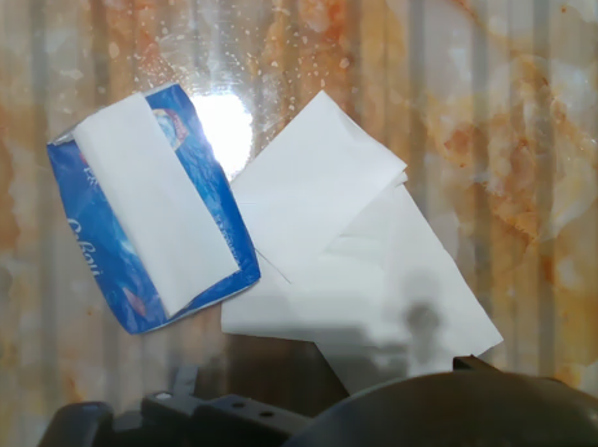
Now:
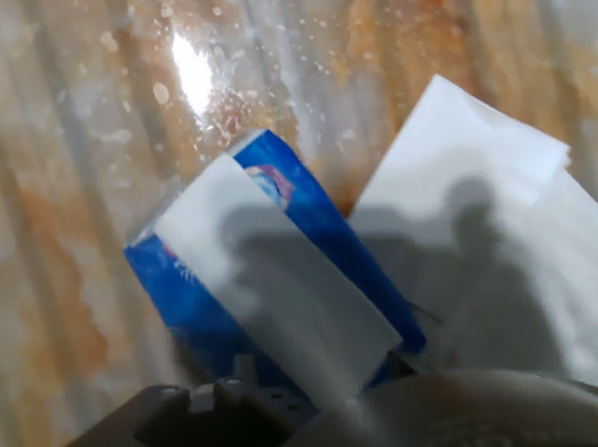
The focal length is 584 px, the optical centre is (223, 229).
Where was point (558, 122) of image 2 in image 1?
[407, 150]
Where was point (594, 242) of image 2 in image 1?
[416, 248]
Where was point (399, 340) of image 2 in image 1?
[237, 269]
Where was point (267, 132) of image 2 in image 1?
[176, 86]
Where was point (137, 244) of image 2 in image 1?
[59, 144]
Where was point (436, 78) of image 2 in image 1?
[321, 93]
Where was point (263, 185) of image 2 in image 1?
[164, 125]
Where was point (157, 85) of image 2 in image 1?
[112, 44]
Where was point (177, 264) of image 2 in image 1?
[87, 170]
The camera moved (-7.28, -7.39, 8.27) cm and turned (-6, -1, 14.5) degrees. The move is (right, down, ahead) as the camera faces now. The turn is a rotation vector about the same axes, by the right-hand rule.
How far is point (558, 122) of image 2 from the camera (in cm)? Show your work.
In image 1: (407, 150)
Lens distortion: small
Corrected for the turn = (407, 150) rotated by (6, 1, -14.5) degrees = (388, 40)
Parallax in x = 388 − 558 = -170 px
Pixels from centre = 388 − 223 = 165 px
Depth = (focal length × move right − pixels from centre × move ahead) ÷ parallax = (584 × (-7.28) − 165 × 8.27) ÷ (-170) = (-4251.52 − 1364.55) ÷ (-170) = -5616.07 ÷ (-170) = 33.0 cm
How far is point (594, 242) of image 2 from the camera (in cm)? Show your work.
In image 1: (416, 248)
Lens distortion: small
Corrected for the turn = (416, 248) rotated by (6, 1, -14.5) degrees = (419, 136)
Parallax in x = 419 − 594 = -175 px
Pixels from centre = 419 − 223 = 196 px
Depth = (focal length × move right − pixels from centre × move ahead) ÷ parallax = (584 × (-7.28) − 196 × 8.27) ÷ (-175) = (-4251.52 − 1620.92) ÷ (-175) = -5872.44 ÷ (-175) = 33.6 cm
